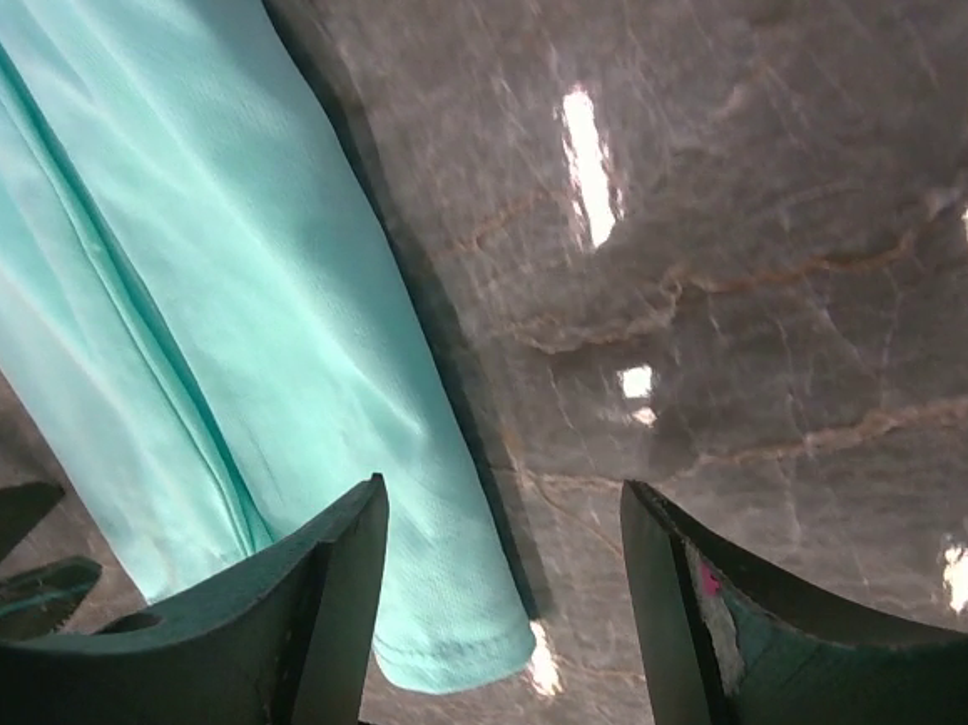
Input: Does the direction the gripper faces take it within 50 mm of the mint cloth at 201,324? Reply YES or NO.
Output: NO.
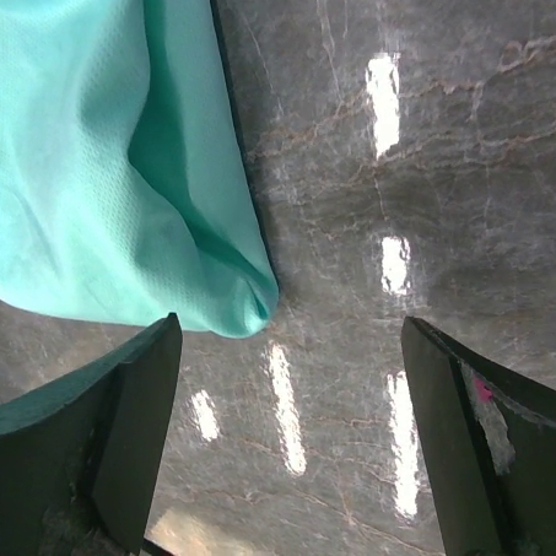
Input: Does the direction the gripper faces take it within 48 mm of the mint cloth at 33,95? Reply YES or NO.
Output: NO.
